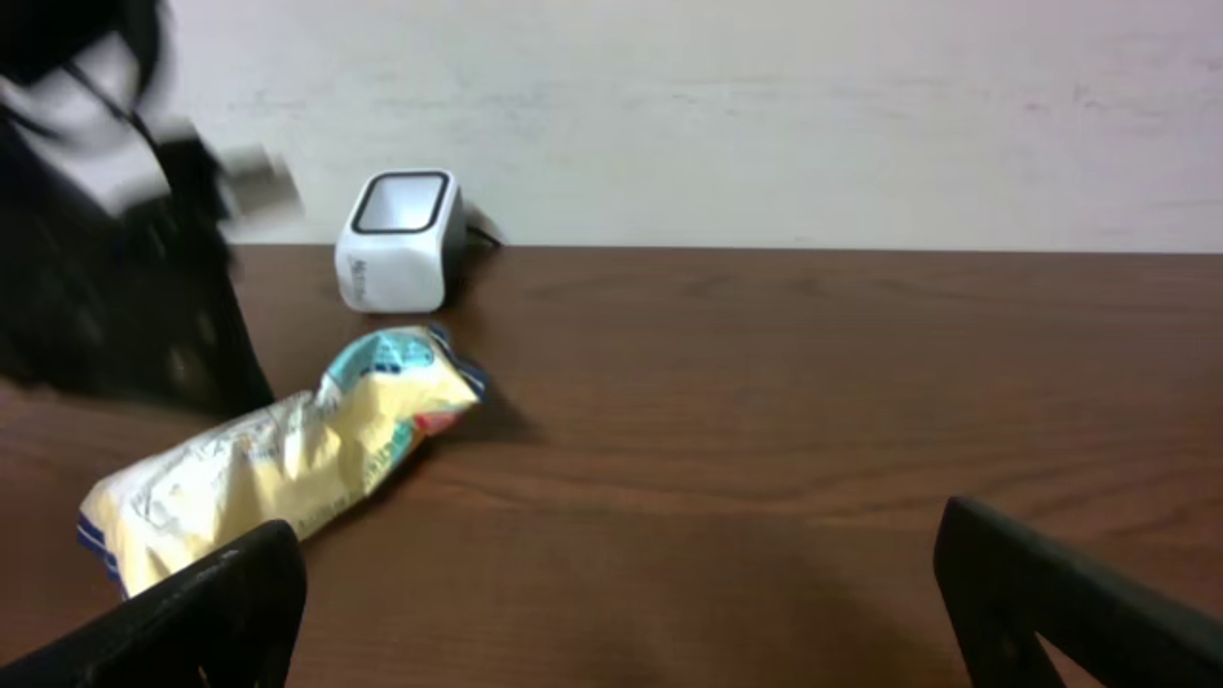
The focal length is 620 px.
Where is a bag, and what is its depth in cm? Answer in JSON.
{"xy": [289, 459], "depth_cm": 29.3}
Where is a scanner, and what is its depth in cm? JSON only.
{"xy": [398, 237], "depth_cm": 48.5}
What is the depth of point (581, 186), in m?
0.585
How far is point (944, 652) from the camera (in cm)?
24.9
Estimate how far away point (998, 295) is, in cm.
50.5
